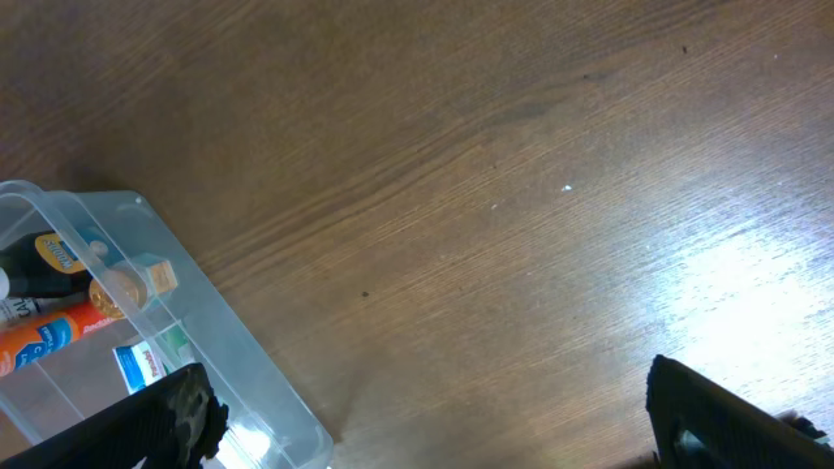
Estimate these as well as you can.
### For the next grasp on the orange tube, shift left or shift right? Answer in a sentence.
I'd say left.

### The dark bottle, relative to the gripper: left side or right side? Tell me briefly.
Easy: left.

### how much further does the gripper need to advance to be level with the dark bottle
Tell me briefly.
About 19.2 centimetres.

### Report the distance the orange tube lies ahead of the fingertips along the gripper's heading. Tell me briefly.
Estimated 17.0 centimetres.

